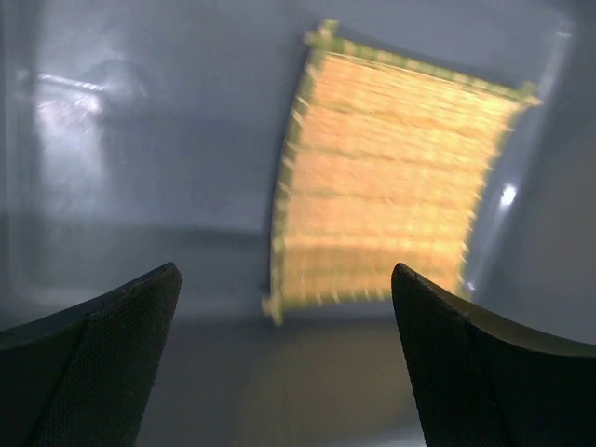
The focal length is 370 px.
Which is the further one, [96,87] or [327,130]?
[327,130]

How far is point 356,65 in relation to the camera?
0.272 meters

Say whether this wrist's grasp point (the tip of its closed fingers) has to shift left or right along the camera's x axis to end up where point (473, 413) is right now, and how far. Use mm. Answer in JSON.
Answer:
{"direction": "right", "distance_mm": 44}

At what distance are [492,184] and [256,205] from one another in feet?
0.806

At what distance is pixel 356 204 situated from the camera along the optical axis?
1.034 ft

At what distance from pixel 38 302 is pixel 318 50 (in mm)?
265

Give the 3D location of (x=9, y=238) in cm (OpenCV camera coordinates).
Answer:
(-18.6, 0.8, 23.4)

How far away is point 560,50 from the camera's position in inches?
13.05

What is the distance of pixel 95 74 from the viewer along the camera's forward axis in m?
0.222

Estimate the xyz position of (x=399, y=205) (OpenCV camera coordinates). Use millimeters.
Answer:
(92, -20, 333)

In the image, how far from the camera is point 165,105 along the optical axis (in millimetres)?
242

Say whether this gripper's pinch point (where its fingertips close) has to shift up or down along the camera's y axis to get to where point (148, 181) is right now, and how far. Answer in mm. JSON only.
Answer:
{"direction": "up", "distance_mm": 49}

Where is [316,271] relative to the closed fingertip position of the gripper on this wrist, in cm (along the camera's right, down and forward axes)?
(2.2, 2.2, 17.0)

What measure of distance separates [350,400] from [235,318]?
0.113 metres

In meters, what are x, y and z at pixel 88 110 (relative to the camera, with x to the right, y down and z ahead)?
(-0.132, -0.073, 0.227)

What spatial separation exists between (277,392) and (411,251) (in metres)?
0.186

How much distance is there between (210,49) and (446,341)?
9.01 inches

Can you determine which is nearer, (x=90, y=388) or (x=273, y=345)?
(x=90, y=388)

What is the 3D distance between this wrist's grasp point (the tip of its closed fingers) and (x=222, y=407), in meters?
0.128

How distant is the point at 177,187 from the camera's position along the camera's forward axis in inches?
10.32

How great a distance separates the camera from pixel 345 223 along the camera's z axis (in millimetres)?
317

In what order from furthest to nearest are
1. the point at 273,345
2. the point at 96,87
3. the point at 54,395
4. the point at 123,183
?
the point at 273,345
the point at 123,183
the point at 96,87
the point at 54,395

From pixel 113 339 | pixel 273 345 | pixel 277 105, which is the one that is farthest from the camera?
pixel 273 345

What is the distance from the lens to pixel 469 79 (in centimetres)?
31.2

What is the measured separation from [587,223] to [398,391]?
0.743 ft

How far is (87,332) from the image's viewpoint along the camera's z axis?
0.085 m
